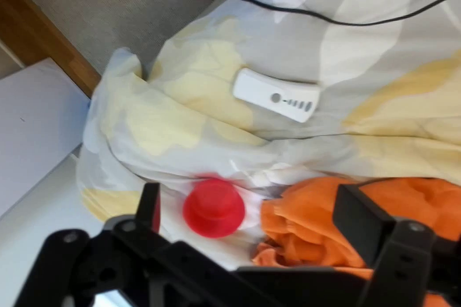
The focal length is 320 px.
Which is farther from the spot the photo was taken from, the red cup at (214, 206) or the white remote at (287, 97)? the red cup
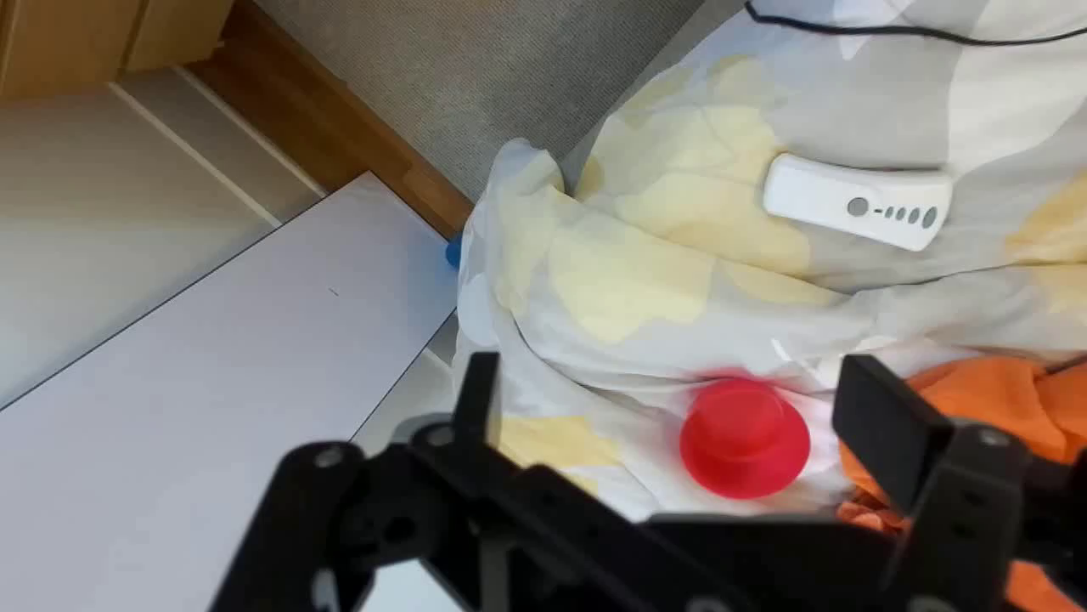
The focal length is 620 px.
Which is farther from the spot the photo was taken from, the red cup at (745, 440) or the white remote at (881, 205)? the red cup
